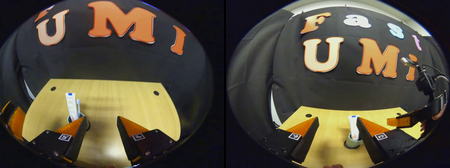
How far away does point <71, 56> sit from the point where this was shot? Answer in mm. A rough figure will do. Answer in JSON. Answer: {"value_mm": 394}
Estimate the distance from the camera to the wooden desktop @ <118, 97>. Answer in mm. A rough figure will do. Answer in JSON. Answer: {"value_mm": 454}
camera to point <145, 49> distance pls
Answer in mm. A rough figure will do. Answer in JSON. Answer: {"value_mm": 367}
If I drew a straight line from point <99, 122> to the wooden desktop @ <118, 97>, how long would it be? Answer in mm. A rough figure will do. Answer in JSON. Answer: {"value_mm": 209}
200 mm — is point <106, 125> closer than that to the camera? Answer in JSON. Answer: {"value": false}
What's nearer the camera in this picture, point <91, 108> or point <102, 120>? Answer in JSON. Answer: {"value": "point <102, 120>"}
